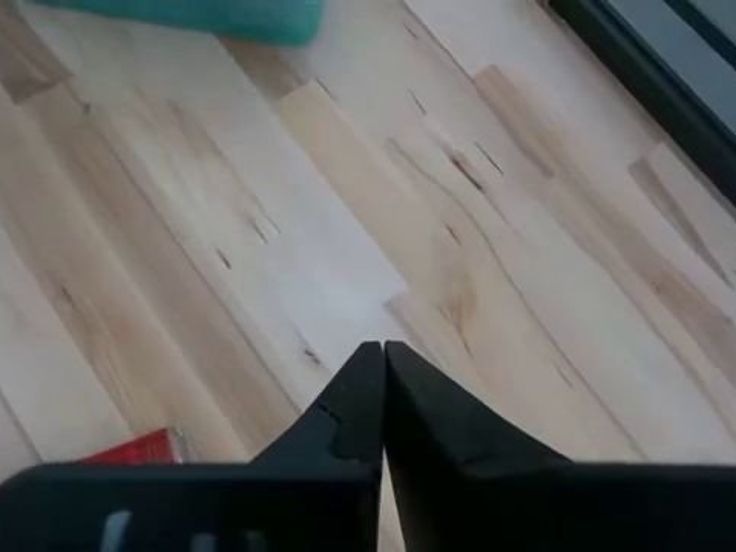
dist the point at (226, 114) to the point at (551, 164)? I need it in centimeters. Reply in plain English.
22.2 centimetres or so.
Check which of the point at (226, 114) and the point at (32, 316) is farther from the camera. Reply in plain English.
The point at (226, 114), I'd say.
Distance of the point at (471, 203) from the lens? I need it in centimeters. Reply in plain English.
33.2 centimetres, roughly.
Which of these is closer to the viewer: the point at (103, 180) or the point at (538, 26)? Reply in plain English.
the point at (103, 180)
What's the straight distance from the point at (103, 180) over to the point at (339, 292)? I need it in centimeters. Reply in plain English.
Straight line: 15.9 centimetres.
